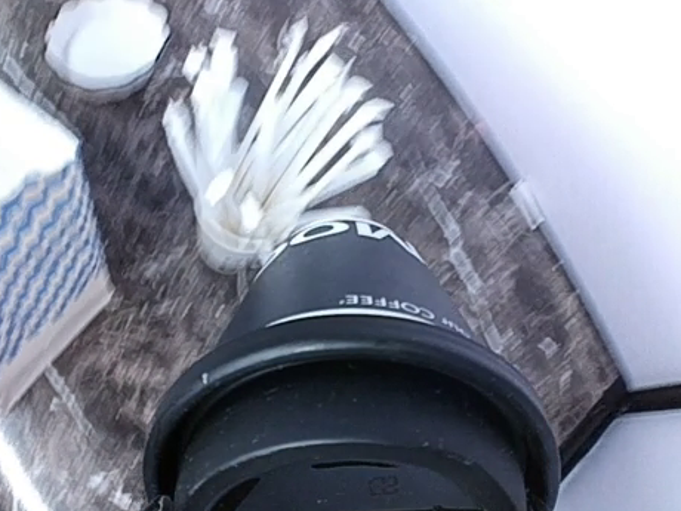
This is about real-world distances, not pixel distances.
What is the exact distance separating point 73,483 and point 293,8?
24.28 inches

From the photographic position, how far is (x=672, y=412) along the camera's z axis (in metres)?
0.58

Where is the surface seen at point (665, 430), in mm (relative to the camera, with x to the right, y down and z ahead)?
(439, 233, 560)

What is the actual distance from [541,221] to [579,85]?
0.665 ft

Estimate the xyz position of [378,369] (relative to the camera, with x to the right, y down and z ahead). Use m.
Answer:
(0.006, 0.018, 0.080)

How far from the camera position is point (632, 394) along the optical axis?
65.9cm

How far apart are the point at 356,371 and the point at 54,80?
55.7 centimetres

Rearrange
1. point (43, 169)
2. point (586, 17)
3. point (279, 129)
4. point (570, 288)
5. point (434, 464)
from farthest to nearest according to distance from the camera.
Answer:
point (570, 288) > point (586, 17) > point (279, 129) > point (43, 169) > point (434, 464)

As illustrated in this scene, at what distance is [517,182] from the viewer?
0.67 meters

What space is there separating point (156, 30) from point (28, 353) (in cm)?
37.1

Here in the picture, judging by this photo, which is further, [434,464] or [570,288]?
[570,288]

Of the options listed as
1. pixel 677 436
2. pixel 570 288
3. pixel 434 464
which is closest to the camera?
pixel 434 464

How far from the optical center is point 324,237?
143 millimetres

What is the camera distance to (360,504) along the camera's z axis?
0.248 ft

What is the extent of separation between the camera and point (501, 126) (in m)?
0.66

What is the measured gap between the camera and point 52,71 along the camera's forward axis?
48.4cm

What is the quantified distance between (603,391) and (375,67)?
542 millimetres

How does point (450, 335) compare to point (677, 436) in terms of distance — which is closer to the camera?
point (450, 335)

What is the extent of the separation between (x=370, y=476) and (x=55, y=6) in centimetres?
65.7

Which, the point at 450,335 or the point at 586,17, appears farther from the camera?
the point at 586,17

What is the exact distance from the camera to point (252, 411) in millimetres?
77

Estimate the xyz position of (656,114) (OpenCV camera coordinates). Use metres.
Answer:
(0.352, -0.159, 0.476)

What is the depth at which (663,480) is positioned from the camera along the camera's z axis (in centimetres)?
47.0
